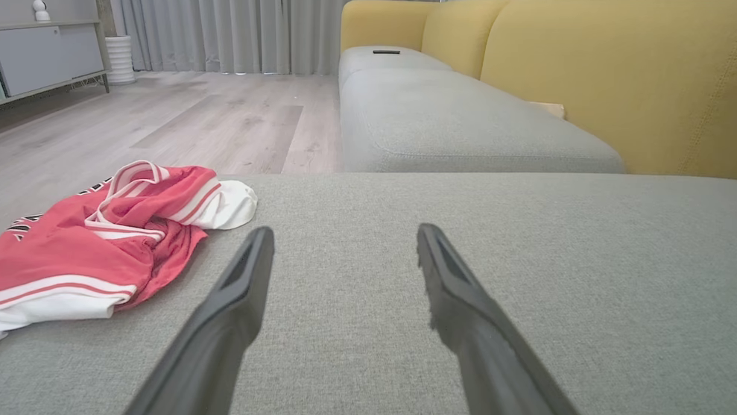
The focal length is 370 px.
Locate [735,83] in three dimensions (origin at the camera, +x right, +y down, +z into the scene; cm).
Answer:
(65.7, -22.2, 65.7)

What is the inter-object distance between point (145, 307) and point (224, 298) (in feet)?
0.79

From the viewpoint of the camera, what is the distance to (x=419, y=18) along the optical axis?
2.75 m

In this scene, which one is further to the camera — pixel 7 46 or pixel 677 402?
pixel 7 46

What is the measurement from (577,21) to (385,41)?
1.99m

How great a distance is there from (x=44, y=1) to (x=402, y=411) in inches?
140.13

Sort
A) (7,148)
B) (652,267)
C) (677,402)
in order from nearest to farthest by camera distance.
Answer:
1. (677,402)
2. (652,267)
3. (7,148)

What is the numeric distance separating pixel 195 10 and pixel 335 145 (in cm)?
273.8

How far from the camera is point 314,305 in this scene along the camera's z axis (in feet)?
0.90

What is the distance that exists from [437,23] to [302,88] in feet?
4.07

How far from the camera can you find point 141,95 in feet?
8.51

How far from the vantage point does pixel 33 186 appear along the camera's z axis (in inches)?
47.99

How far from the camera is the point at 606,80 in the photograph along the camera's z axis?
3.024 feet

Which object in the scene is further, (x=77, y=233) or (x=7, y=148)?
(x=7, y=148)

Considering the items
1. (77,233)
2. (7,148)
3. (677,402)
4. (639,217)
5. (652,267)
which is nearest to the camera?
(677,402)

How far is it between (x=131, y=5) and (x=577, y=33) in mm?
3975

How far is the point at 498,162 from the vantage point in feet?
2.44

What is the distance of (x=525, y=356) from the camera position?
66mm

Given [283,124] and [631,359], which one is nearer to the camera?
[631,359]

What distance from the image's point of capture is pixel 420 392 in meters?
0.22

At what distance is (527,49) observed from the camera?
1.31m

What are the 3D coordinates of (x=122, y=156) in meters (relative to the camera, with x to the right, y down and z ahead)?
(-1.084, -0.226, 1.516)

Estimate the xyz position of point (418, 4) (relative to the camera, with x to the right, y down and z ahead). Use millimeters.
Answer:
(383, -1567, 2798)
